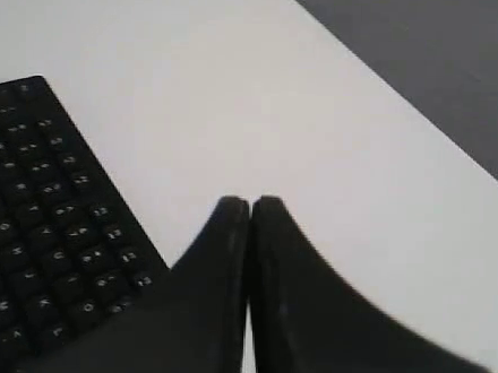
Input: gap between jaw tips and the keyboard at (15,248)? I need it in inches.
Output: 10.2
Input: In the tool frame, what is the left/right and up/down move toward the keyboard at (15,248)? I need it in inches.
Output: left 5.3 and down 4.7
